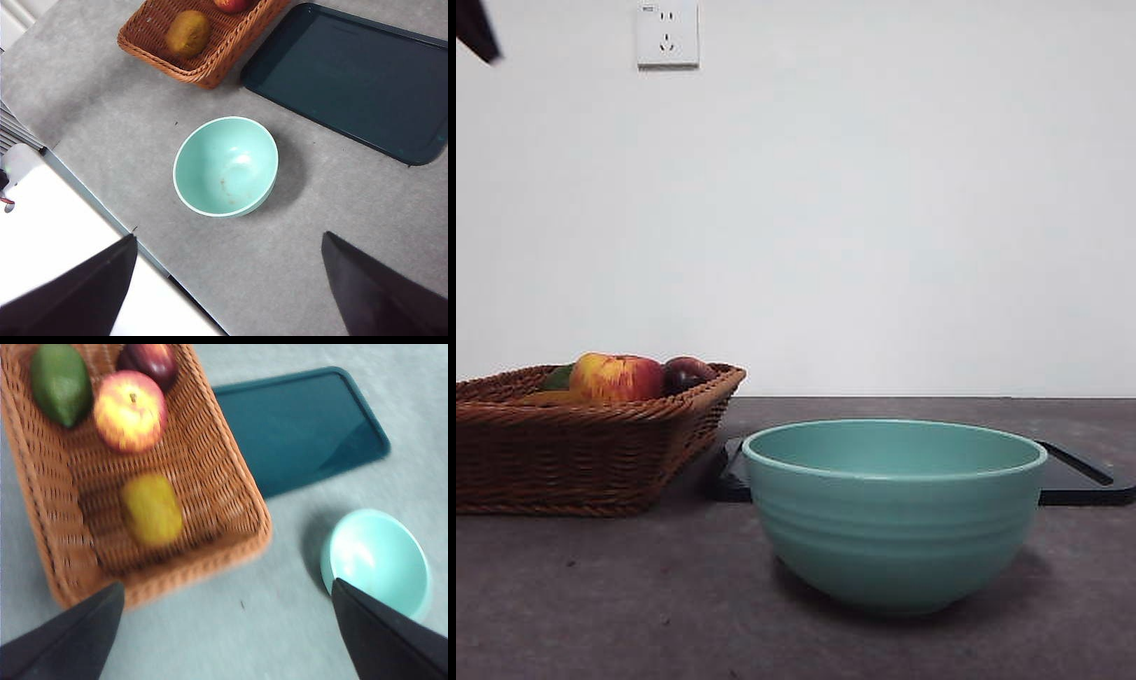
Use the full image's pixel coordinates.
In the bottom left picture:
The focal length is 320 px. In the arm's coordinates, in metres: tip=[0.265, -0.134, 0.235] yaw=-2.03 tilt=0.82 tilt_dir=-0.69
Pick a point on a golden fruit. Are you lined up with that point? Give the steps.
Golden fruit: pixel (152, 510)
Going straight down, the gripper lands at: (180, 633)
Error right in the picture ≈ -0.038 m
Error up in the picture ≈ 0.099 m
Picture right, in the arm's axes = (cos(yaw), sin(yaw)) = (cos(-2.03), sin(-2.03)) = (-0.443, -0.896)
Picture up, in the arm's axes = (-sin(yaw), cos(yaw)) = (0.896, -0.443)
Move = error right × picture right + error up × picture up = -0.038 × (-0.443, -0.896) + 0.099 × (0.896, -0.443) = (0.106, -0.010) m
New position = tip + move = (0.265, -0.134) + (0.106, -0.010) = (0.371, -0.144) m
Length of the move = √(0.106² + (-0.010)²) = 0.106 m
Lined up (within 0.02 m)? 0.106 ≥ 0.02, so no
